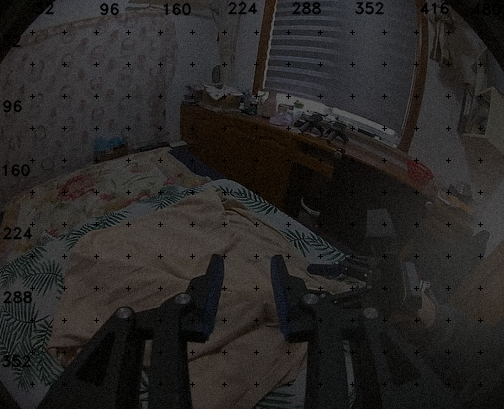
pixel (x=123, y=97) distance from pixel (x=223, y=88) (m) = 1.02
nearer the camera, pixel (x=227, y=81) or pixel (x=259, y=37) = pixel (x=259, y=37)
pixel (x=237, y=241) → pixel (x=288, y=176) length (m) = 1.13
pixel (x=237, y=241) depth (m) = 0.34
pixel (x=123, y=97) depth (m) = 1.46
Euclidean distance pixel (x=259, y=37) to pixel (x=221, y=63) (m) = 0.52
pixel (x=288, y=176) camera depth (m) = 1.41
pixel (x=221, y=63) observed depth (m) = 1.77
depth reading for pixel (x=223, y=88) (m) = 1.79
